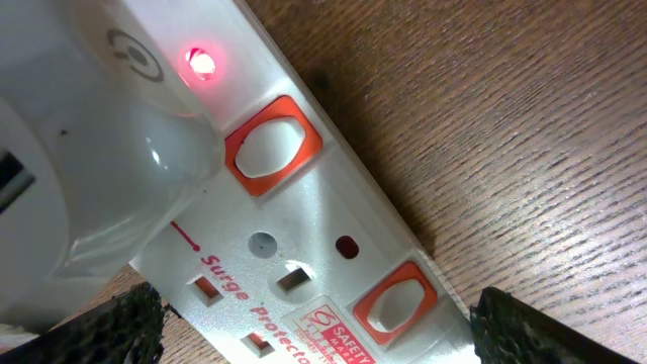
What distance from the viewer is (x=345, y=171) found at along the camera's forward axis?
81 millimetres

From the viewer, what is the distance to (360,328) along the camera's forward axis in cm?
9.0

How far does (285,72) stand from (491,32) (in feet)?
0.187

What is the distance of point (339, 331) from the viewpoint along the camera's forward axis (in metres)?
0.090

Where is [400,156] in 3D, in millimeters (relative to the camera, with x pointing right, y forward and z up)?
(24, 99, 7)

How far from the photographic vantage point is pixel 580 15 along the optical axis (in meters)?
0.085

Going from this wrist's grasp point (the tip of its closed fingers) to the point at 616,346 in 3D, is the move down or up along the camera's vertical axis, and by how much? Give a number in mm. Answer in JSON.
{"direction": "down", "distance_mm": 25}

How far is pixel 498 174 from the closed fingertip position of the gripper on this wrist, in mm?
66

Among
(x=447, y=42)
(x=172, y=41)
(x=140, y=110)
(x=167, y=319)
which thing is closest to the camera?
(x=140, y=110)

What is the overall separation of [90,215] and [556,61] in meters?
0.113

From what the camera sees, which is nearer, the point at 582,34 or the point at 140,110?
the point at 140,110

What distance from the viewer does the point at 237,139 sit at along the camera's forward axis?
7.5cm

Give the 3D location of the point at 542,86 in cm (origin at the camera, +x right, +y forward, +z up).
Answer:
(6.2, 9.1, 2.6)

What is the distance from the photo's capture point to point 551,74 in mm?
90

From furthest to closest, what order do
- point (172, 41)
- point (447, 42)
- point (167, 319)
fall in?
point (167, 319)
point (447, 42)
point (172, 41)

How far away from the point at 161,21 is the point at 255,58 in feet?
0.066

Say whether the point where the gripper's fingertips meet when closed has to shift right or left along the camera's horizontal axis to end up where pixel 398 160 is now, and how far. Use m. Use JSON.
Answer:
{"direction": "right", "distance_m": 0.024}

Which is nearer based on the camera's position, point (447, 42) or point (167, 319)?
point (447, 42)

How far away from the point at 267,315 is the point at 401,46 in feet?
0.273

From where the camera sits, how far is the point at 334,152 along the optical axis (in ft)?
0.264

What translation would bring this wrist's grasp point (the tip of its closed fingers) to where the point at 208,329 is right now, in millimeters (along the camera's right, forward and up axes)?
(-32, 0, -8)

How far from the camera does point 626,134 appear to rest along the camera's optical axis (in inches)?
3.72

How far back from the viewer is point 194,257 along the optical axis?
0.284 feet

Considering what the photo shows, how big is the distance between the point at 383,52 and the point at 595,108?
2.46 inches

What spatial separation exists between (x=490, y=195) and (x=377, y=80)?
51 millimetres

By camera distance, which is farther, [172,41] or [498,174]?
[498,174]

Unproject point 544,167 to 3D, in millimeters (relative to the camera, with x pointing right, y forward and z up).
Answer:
(68, 99, 4)
